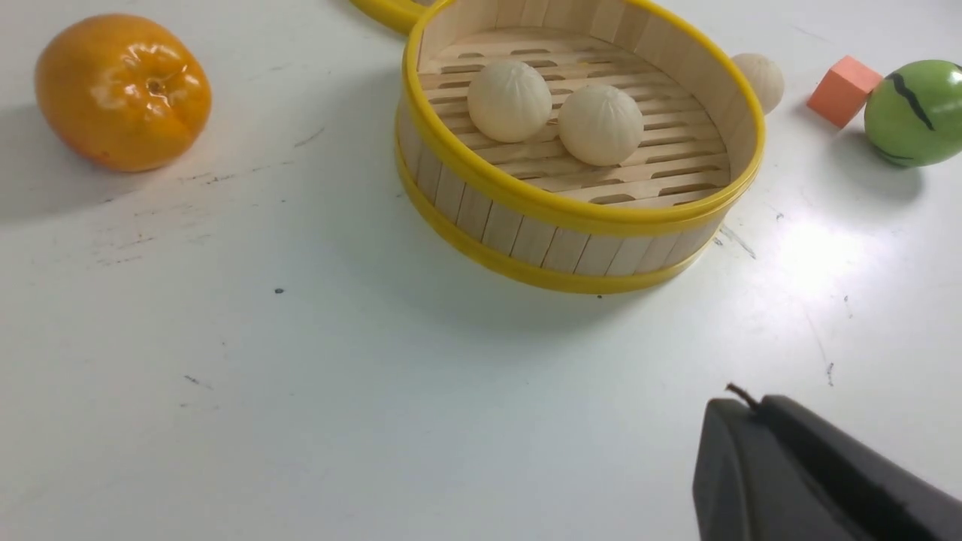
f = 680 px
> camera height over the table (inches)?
It's 11.9 inches up.
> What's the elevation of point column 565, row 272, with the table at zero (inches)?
Its height is 0.7 inches.
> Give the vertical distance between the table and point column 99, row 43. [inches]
It's 2.9 inches up.
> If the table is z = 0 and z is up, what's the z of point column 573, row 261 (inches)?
Its height is 1.1 inches.
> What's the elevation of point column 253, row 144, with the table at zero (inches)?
Its height is 0.0 inches.
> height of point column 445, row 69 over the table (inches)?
Its height is 1.4 inches.
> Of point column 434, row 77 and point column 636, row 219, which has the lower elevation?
It's point column 434, row 77.
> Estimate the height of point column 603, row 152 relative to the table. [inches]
Its height is 2.0 inches.
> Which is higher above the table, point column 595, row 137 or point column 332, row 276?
Point column 595, row 137 is higher.
